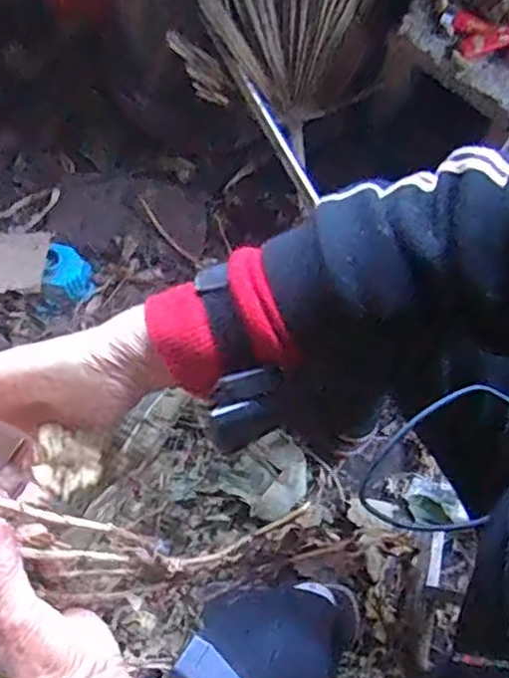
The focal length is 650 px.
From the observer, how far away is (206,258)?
930 millimetres

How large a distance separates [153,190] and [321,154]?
0.269 meters

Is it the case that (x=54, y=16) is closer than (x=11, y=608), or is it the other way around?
(x=11, y=608)

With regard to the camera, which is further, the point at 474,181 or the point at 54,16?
the point at 54,16

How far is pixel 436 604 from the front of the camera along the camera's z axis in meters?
0.842

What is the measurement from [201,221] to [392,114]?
30.7cm

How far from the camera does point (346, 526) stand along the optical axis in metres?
0.853

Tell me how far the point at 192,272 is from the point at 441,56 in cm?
41.9

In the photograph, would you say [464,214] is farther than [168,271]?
No

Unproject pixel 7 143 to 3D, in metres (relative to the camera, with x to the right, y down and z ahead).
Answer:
(-0.361, -0.284, 0.970)

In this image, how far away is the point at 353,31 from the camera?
84.7 cm

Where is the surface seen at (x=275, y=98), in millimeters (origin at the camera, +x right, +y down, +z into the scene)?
(28, -308, 845)

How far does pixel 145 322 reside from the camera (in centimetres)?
39.3

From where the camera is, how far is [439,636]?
2.723 ft

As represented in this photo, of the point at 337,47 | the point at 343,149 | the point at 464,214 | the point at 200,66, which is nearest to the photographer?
the point at 464,214

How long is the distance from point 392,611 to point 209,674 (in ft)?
1.747

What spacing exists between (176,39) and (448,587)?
2.504ft

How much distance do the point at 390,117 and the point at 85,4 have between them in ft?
1.594

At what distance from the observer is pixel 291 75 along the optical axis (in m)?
0.847

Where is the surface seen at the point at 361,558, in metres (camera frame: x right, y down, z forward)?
(0.142, 0.292, 0.848)

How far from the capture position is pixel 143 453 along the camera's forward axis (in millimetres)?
836

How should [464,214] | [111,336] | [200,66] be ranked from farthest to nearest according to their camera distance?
[200,66]
[111,336]
[464,214]

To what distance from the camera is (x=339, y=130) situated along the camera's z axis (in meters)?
0.961
